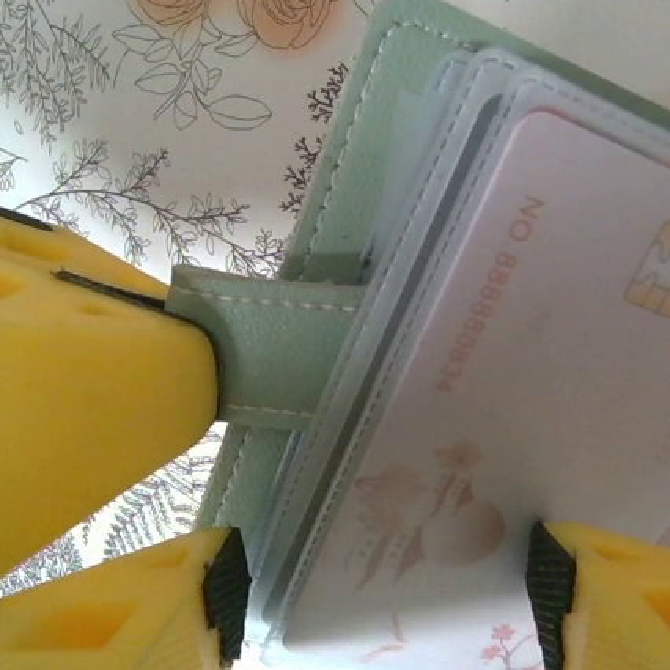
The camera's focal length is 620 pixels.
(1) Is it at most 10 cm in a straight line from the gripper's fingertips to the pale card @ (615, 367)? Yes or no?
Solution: Yes
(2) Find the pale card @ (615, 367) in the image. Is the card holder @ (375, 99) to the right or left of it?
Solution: Left
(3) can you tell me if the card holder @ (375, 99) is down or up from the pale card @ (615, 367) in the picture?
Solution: Up
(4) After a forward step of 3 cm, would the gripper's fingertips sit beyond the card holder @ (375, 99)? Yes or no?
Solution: Yes
